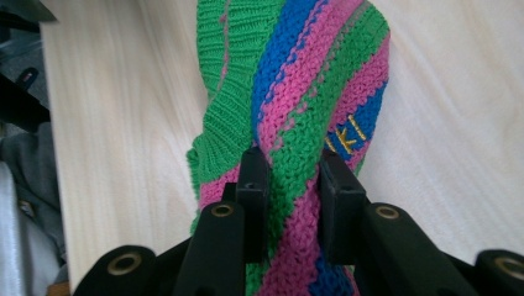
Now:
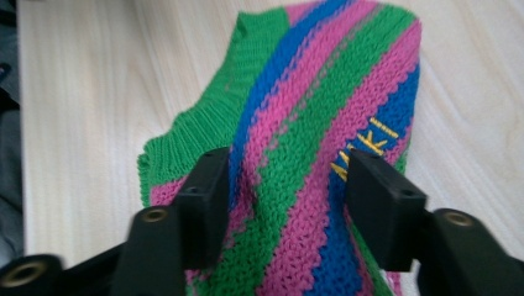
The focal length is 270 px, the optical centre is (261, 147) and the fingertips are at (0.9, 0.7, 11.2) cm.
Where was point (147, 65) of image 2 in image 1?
[158, 76]
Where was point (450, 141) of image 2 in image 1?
[446, 136]
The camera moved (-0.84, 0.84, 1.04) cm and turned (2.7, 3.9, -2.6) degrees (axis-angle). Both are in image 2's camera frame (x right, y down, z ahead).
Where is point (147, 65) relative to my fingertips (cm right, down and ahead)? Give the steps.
Same point in image 1: (158, 76)
Lens distortion: small
Without the rotation = (158, 76) rotated by (-2.7, -3.9, 2.6) degrees = (141, 83)
Parallax in y = 83 - 65 = 18 px
Pixels from centre = 83 - 147 = -64 px
Depth = (focal length · move down - pixels from centre · move ahead) / parallax = (270 · 0.84 - (-64) · 1.04) / 18 = (226.8 - (-66.56)) / 18 = 293.36 / 18 = 16.3 cm
Right of the camera = (x - centre x) · depth / focal length = (147 - 261) · 16.3 / 270 = -6.9 cm
Down from the camera = (y - centre y) · depth / focal length = (65 - 147) · 16.3 / 270 = -5.0 cm
From the fingertips = (right, down, depth) - fingertips = (-6.9, -5.0, 16.3) - (0.9, 0.7, 11.2) = (-7.8, -5.7, 5.1) cm
Is that point where the fingertips would close? no
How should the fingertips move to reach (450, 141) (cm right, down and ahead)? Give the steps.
Same point in image 1: (446, 136)
Lens distortion: small
Without the rotation = (446, 136) rotated by (-2.7, -3.9, 2.6) degrees = (420, 157)
Parallax in x = 420 - 450 = -30 px
Pixels from centre = 420 - 261 = 159 px
Depth = (focal length · move right - pixels from centre · move ahead) / parallax = (270 · (-0.84) - 159 · 1.04) / (-30) = (-226.8 - 165.36) / (-30) = -392.16 / (-30) = 13.1 cm
Right of the camera = (x - centre x) · depth / focal length = (450 - 261) · 13.1 / 270 = 9.2 cm
Down from the camera = (y - centre y) · depth / focal length = (141 - 147) · 13.1 / 270 = -0.3 cm
From the fingertips = (right, down, depth) - fingertips = (9.2, -0.3, 13.1) - (0.9, 0.7, 11.2) = (8.3, -1.0, 1.9) cm
Is that point where the fingertips would close? no
